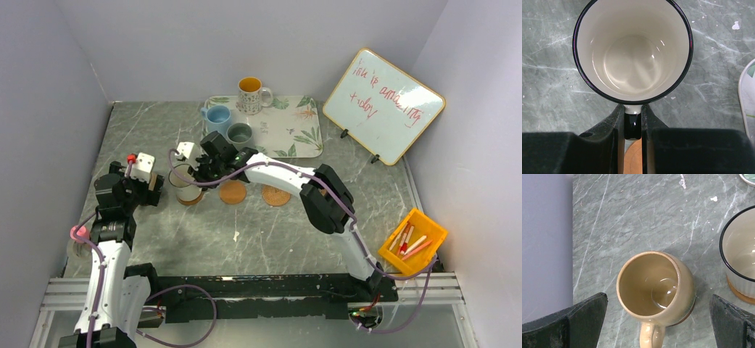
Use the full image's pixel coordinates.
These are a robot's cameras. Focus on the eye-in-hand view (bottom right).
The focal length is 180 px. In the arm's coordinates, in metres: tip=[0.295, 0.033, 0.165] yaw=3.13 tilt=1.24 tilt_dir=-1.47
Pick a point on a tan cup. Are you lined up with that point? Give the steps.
Tan cup: at (655, 286)
Where the gripper would land if lowered straight down: (678, 308)
Offset right in the image ≈ -0.053 m
Offset up in the image ≈ 0.046 m
Image right, in the arm's axes = (cos(yaw), sin(yaw)) = (cos(3.13), sin(3.13)) = (-1.000, 0.012)
Image up, in the arm's axes = (-sin(yaw), cos(yaw)) = (-0.012, -1.000)
Move = offset right × image right + offset up × image up = -0.053 × (-1.000, 0.012) + 0.046 × (-0.012, -1.000) = (0.052, -0.047) m
New position = tip + move = (0.295, 0.033) + (0.052, -0.047) = (0.347, -0.014) m
Distance to move = √(0.052² + (-0.047)²) = 0.070 m
Lined up (within 0.02 m)? 0.070 ≥ 0.02, so no
